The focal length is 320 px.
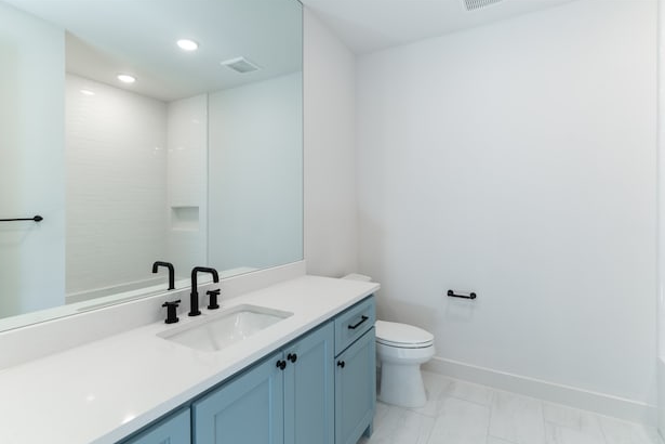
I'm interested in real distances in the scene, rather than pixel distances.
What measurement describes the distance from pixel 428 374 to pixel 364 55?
2.69 meters

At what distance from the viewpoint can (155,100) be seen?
1.45m

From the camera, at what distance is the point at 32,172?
1.08 m

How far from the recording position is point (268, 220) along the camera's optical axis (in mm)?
2020

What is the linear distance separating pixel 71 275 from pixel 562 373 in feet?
9.07

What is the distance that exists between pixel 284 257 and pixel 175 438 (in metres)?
1.31

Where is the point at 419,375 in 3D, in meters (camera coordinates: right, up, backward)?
(0.58, -1.03, -2.16)

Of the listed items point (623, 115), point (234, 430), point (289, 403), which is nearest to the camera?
point (234, 430)

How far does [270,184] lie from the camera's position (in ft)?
6.73

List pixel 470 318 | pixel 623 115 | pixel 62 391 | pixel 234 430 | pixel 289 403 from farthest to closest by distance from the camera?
1. pixel 470 318
2. pixel 623 115
3. pixel 289 403
4. pixel 234 430
5. pixel 62 391

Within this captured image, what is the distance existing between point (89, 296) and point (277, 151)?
1.26 metres

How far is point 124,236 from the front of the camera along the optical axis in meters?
1.31

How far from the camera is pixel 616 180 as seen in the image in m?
1.97

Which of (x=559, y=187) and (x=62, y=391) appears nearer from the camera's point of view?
(x=62, y=391)

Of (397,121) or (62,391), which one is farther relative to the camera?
(397,121)

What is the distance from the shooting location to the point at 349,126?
9.03ft

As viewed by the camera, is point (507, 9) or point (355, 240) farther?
point (355, 240)

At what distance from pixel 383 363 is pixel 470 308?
0.79 meters

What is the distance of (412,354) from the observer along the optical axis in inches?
80.2

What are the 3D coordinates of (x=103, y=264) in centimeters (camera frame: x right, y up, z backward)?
(-86, -16, -123)

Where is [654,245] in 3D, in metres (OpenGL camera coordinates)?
(1.91, -0.14, -1.88)

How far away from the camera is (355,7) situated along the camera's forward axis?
215cm

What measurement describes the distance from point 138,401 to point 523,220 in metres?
2.35
